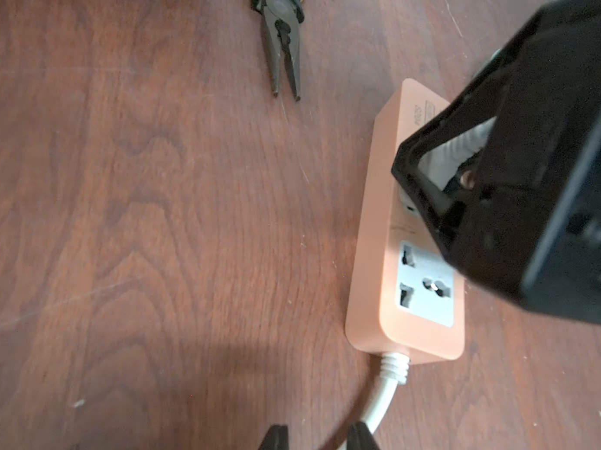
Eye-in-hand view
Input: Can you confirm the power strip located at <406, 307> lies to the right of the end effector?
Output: yes
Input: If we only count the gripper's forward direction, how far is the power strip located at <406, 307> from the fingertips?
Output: about 41 millimeters
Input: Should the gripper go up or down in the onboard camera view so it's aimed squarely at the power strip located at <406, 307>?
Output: up
